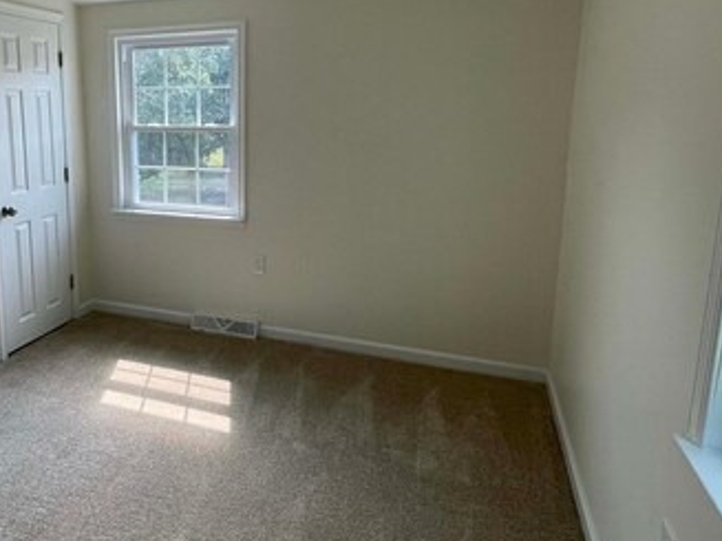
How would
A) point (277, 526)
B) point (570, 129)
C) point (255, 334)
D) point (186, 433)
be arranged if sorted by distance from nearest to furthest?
point (277, 526), point (186, 433), point (570, 129), point (255, 334)

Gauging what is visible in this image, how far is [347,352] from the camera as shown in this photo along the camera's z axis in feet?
11.7

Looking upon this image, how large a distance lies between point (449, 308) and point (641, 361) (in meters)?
1.67

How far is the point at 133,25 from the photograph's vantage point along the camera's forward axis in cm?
320

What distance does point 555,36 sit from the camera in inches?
116

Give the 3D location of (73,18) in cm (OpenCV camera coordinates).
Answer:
(-188, -166, 318)

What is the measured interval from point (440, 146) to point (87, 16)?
94.7 inches

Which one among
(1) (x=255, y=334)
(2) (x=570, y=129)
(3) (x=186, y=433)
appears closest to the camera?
(3) (x=186, y=433)

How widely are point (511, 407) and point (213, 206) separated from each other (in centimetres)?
204

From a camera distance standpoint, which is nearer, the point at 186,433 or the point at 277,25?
the point at 186,433

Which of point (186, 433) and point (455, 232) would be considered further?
point (455, 232)

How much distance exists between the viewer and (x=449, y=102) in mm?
3110

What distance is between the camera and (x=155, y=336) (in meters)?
3.51

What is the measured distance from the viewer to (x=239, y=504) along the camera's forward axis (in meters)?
2.18

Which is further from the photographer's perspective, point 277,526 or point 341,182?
point 341,182

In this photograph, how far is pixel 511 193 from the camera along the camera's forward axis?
3.20 m

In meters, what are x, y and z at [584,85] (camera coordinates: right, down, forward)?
(0.97, -0.87, 2.80)

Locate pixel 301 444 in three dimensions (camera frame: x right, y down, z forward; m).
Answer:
(-0.30, 0.76, 2.60)

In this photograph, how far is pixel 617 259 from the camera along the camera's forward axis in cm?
207

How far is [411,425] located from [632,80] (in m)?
1.73

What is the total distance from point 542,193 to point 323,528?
6.54 feet

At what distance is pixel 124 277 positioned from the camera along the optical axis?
373 centimetres

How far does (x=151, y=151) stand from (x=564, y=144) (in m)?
2.45
